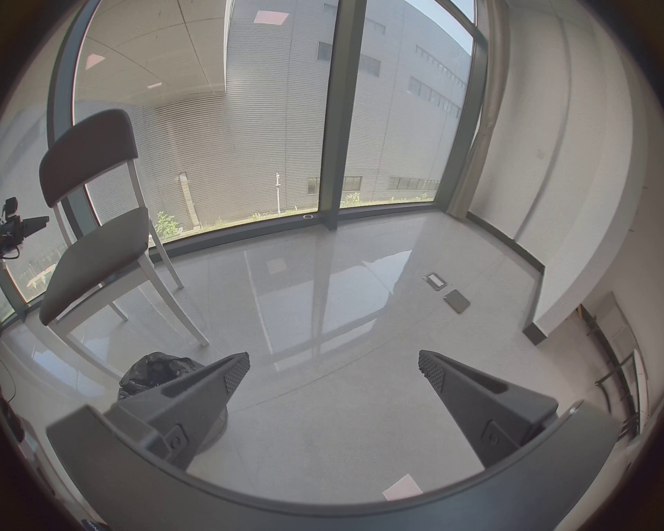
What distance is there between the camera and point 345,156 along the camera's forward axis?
36.59 inches

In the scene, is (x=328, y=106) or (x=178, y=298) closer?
(x=178, y=298)

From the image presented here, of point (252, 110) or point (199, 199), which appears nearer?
point (252, 110)

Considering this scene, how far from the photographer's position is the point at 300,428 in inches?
15.73

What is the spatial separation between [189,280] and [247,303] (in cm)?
36.8

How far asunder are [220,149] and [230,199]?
0.948ft

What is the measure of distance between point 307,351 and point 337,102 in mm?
1189

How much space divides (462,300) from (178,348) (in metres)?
1.338

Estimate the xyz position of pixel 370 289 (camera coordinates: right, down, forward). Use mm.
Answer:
(188, 115, 840)

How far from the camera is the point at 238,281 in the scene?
2.609 feet

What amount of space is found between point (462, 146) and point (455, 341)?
6.349 feet

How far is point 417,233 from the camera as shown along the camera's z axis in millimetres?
1332

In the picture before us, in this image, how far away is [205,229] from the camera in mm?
949

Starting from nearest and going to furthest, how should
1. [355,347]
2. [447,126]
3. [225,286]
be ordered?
1. [355,347]
2. [225,286]
3. [447,126]

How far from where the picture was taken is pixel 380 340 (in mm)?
646

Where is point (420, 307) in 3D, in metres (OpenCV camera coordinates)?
(0.418, 0.197, 0.781)

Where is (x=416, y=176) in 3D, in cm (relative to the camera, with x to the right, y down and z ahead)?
(82.5, -85.7, 152.1)

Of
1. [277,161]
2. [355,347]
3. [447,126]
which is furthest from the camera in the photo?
[447,126]

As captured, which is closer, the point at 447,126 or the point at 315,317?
the point at 315,317

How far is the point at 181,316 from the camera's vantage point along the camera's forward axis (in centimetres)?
41.9

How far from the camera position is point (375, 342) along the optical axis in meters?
0.637

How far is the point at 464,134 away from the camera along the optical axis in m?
1.316

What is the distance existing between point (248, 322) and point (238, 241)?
58.1 cm
